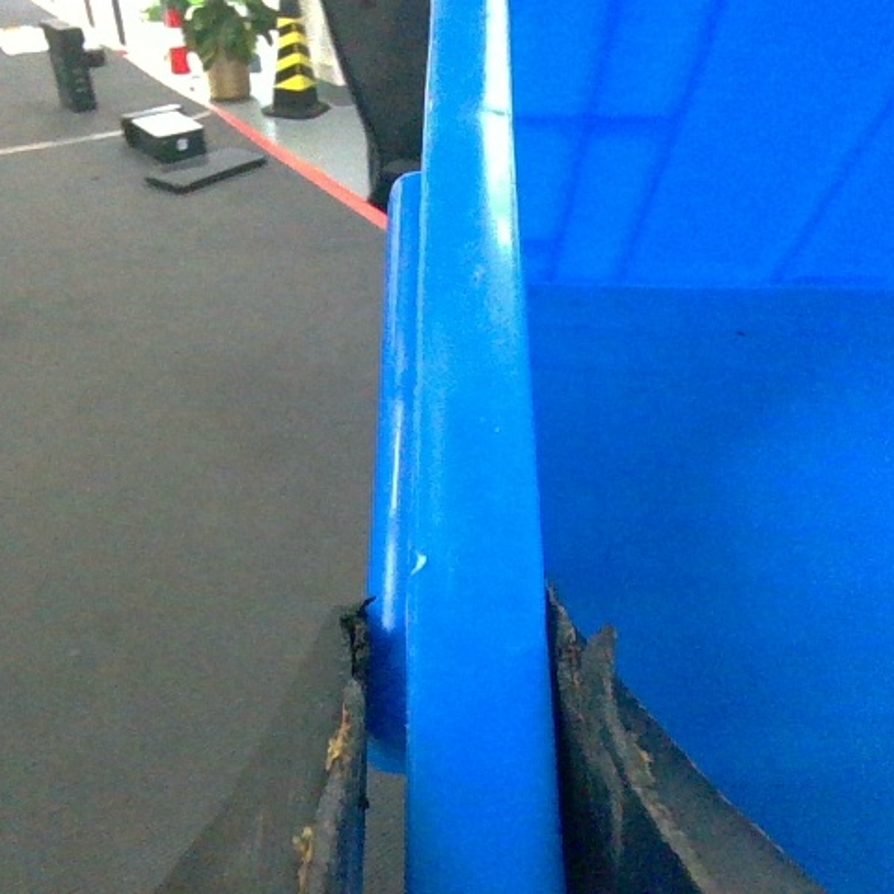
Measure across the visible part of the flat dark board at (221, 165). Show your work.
Actual span: about 16.5 cm
Edges: (153, 186), (262, 153)
Apparent span = sqrt((262 - 153)^2 + (186 - 153)^2) = 114 px
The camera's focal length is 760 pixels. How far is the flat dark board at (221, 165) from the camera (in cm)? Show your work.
Depth = focal length * actual span / apparent span = 760 * 16.5 / 114 = 110.0 cm
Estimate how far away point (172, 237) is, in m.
0.890
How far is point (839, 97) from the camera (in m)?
0.231
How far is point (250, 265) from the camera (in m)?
0.832
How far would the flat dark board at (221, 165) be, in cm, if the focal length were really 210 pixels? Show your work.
Depth = focal length * actual span / apparent span = 210 * 16.5 / 114 = 30.4 cm
